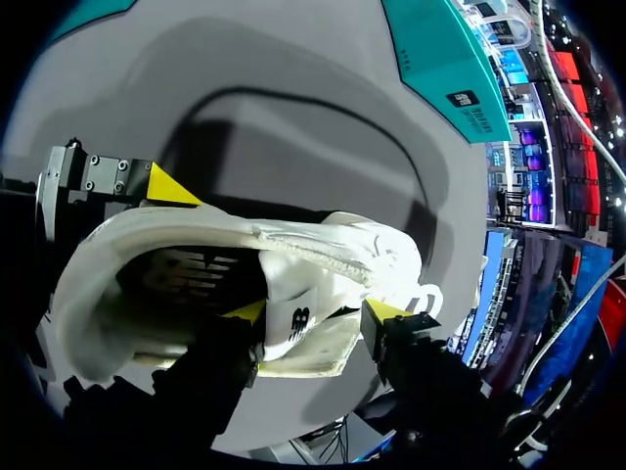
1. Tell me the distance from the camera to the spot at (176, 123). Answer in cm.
12.1
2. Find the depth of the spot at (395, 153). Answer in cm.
25.4
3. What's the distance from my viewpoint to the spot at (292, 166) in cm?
18.0
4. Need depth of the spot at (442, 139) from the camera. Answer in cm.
33.4
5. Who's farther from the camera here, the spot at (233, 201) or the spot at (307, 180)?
spot at (307, 180)
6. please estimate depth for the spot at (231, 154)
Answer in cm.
15.0
